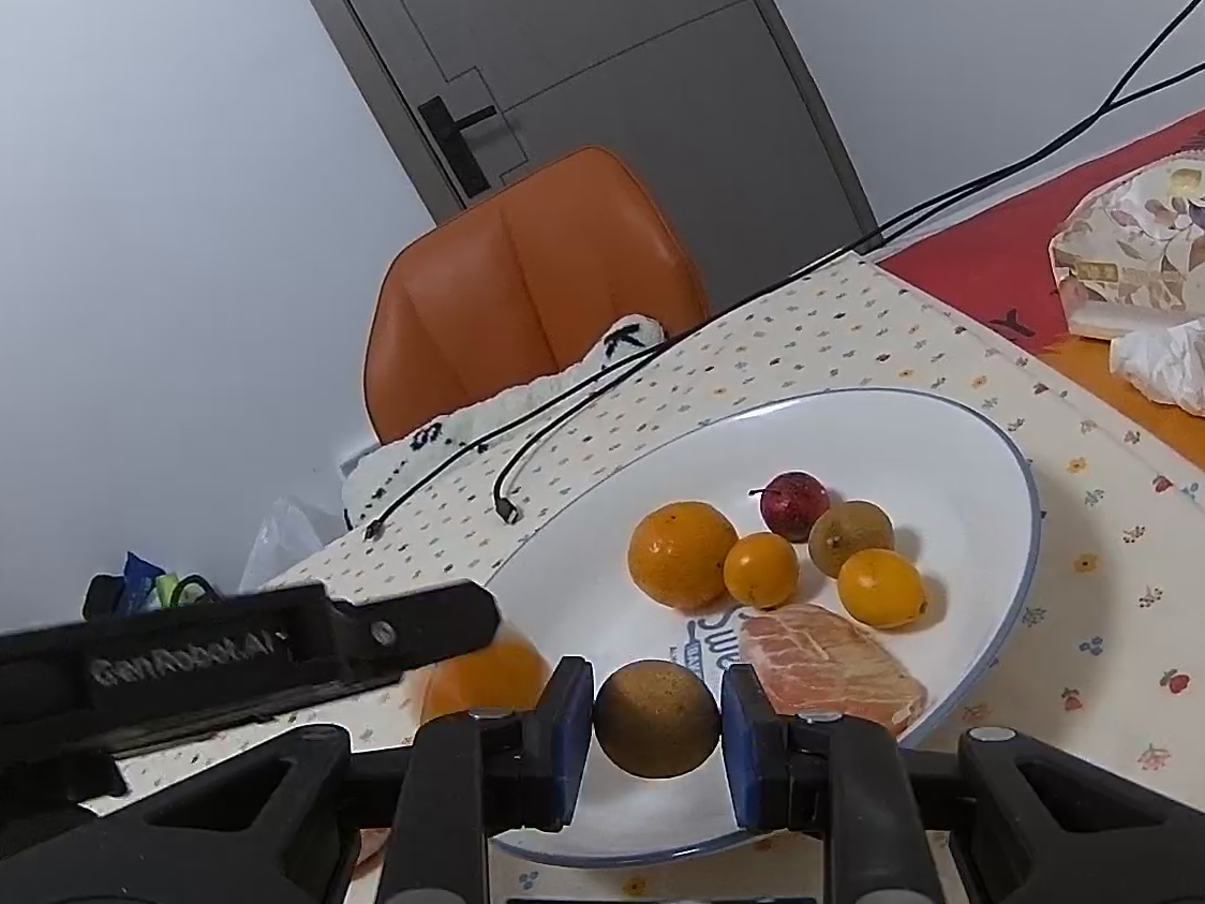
Prompt: Someone behind the camera is looking at the tissue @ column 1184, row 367. Which way should they turn their head to see the brownish fruit @ column 653, row 715, right or left?
Response: left

Prompt: From the camera's view, a person staring at the tissue hears 'look at the orange @ column 678, row 550'. Which way do they turn, right or left?
Response: left

Prompt: If a grayscale depth render shows close things white and distant things black, which would be blacker, the tissue or the brownish fruit @ column 653, row 715?
Response: the tissue

Prompt: If a waterline drawn on the image rose steadily from its bottom edge, which of the tissue or the brownish fruit @ column 653, row 715 would it reach last?
Response: the tissue

